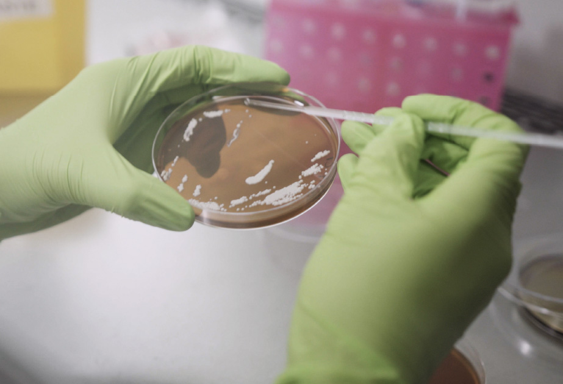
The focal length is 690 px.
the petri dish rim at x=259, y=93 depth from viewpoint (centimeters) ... 35.6
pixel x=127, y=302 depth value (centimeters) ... 36.3
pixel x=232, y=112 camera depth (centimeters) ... 34.7
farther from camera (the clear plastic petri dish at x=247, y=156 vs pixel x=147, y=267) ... pixel x=147, y=267
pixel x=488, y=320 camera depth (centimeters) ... 35.2
